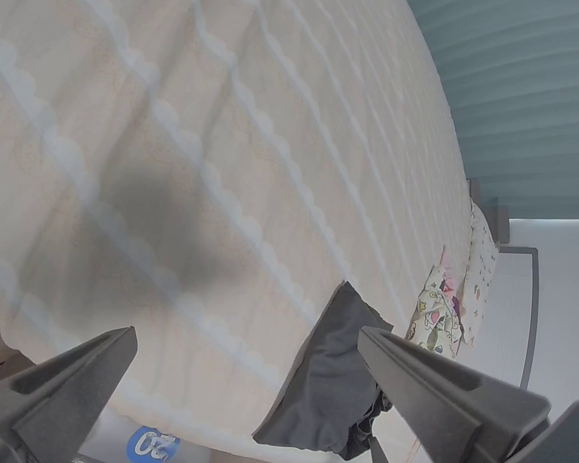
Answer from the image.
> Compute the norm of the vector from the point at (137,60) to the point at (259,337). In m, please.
0.242 m.
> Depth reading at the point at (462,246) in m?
1.042 m.
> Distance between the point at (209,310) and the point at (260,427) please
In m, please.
0.157 m.
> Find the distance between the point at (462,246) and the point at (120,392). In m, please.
1.304 m.
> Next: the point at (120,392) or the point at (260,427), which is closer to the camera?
The point at (120,392).
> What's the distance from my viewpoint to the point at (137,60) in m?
0.120 m.
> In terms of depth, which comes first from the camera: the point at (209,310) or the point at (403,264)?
The point at (209,310).
